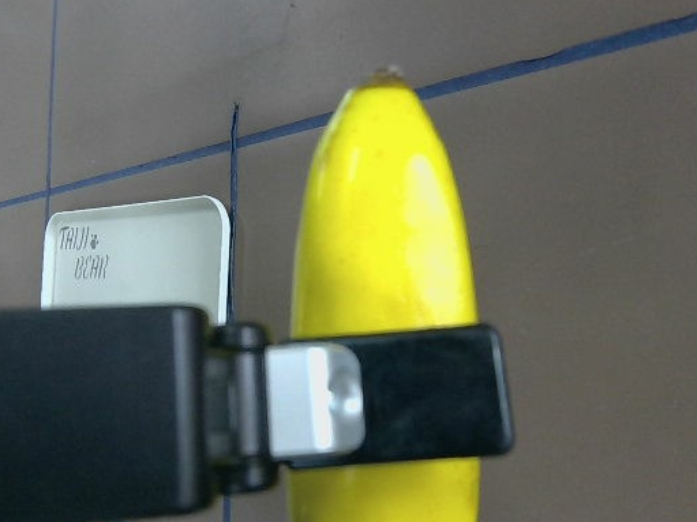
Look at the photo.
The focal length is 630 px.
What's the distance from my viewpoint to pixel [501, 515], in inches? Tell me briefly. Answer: The distance between the lens and pixel [501, 515] is 15.8 inches.
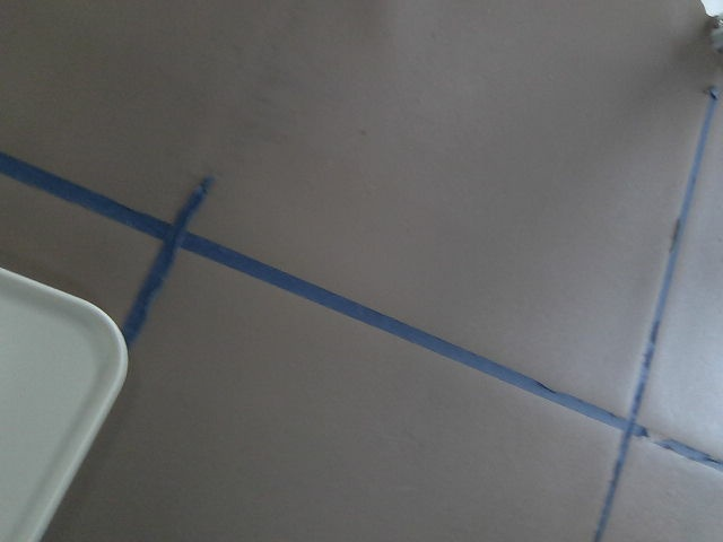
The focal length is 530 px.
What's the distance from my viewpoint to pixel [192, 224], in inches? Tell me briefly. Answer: The distance between the lens and pixel [192, 224] is 11.6 inches.
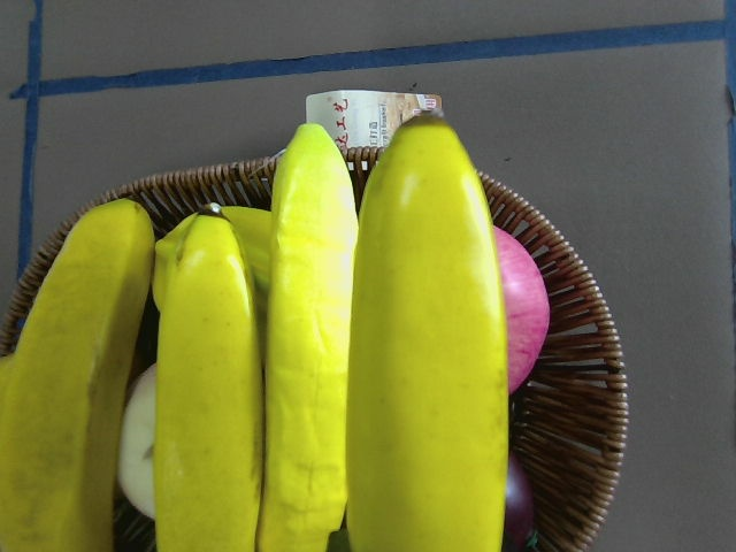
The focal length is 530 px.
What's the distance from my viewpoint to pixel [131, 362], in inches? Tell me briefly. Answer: The distance between the lens and pixel [131, 362] is 5.5 inches.
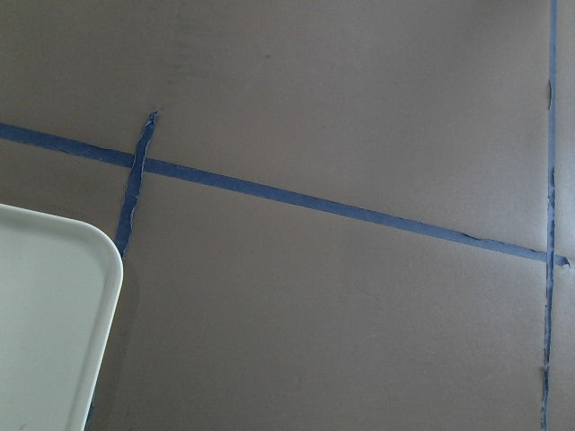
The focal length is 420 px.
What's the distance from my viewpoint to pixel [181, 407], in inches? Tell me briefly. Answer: The distance between the lens and pixel [181, 407] is 11.1 inches.
